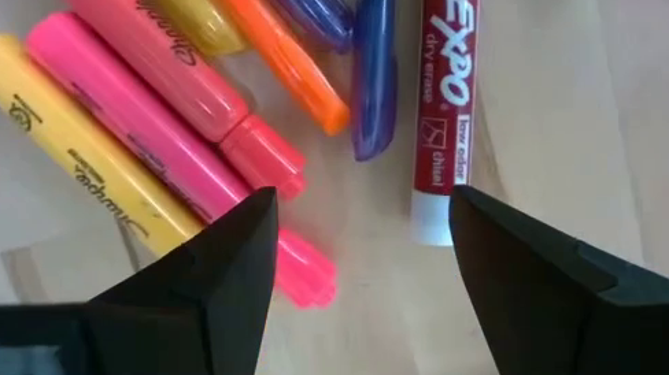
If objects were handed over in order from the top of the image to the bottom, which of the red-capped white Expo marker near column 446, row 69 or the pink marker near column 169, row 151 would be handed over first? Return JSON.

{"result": "the red-capped white Expo marker"}

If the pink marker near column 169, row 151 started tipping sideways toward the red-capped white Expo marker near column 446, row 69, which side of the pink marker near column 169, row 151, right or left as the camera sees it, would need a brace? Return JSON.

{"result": "right"}

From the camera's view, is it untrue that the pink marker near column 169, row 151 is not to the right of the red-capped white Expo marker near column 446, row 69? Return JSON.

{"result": "no"}

